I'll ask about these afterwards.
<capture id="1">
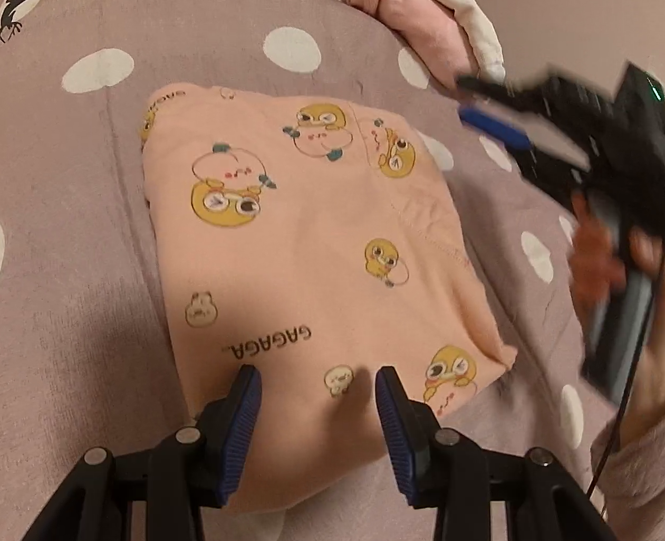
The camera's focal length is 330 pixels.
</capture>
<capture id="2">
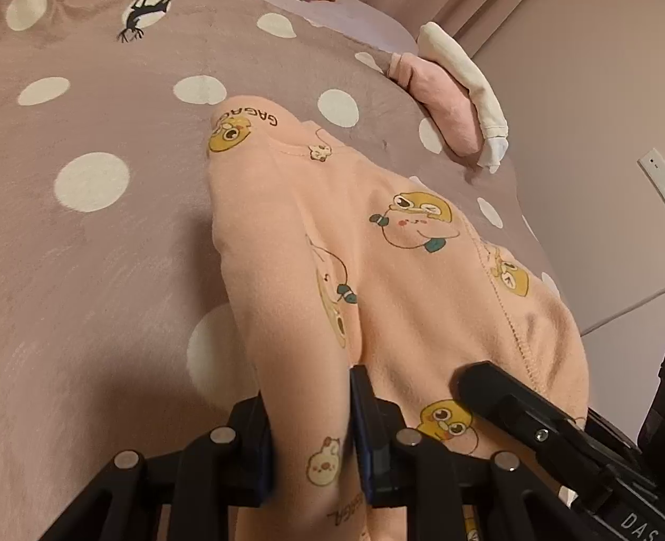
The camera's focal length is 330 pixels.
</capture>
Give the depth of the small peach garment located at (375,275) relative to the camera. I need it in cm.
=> Somewhere near 13.6 centimetres.
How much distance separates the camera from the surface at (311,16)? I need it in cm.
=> The surface at (311,16) sits about 55.8 centimetres away.
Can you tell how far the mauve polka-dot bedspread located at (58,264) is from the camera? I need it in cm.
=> About 15.0 centimetres.
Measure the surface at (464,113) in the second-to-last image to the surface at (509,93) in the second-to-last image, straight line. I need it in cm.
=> Straight line: 5.2 centimetres.
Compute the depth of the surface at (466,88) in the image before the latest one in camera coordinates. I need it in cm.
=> 16.8 centimetres from the camera.
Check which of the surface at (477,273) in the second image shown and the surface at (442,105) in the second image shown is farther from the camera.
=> That's the surface at (442,105) in the second image shown.
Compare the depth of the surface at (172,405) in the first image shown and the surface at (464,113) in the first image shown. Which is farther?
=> That's the surface at (464,113) in the first image shown.
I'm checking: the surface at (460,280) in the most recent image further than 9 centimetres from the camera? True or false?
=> true
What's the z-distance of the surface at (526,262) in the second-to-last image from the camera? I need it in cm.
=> Its depth is about 30.4 centimetres.
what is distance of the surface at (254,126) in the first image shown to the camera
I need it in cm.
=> Estimated at 17.2 centimetres.
